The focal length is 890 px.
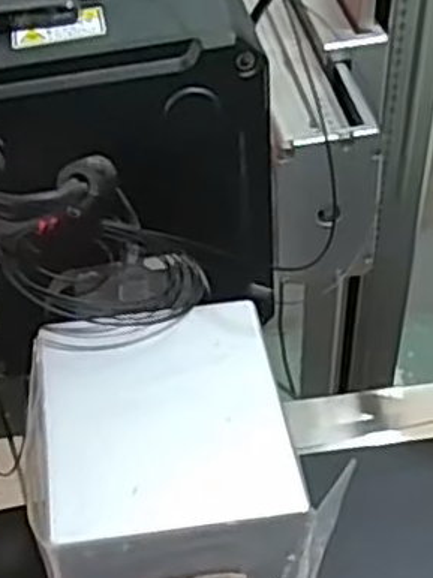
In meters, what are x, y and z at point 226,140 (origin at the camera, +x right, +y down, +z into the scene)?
(0.005, -0.071, 0.436)

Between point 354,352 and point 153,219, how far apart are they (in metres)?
0.483

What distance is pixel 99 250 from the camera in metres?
0.441

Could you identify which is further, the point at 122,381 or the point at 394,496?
the point at 394,496

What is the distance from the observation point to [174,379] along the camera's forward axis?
0.365 metres

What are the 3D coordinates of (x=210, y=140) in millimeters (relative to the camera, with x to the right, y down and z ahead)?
(-3, -70, 432)

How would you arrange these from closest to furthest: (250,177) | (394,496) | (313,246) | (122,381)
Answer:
1. (122,381)
2. (250,177)
3. (394,496)
4. (313,246)

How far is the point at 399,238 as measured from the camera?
2.664 feet

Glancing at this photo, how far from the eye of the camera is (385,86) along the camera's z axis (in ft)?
2.323

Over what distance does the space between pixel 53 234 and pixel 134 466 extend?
5.62 inches

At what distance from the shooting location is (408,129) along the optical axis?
0.744m

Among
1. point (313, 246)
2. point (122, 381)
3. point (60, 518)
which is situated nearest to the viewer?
point (60, 518)

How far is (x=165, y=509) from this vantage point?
0.319 metres

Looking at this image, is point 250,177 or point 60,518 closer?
point 60,518

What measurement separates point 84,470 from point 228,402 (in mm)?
65

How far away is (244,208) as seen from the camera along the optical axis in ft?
1.519

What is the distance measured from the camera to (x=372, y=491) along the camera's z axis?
1.941ft

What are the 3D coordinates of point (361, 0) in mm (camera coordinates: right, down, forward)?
(104, -207, 669)

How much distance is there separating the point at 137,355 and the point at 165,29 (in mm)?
154

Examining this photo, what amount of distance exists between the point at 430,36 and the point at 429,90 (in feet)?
0.153

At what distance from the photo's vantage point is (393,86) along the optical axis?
0.711m

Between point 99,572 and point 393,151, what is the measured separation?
51.9 cm
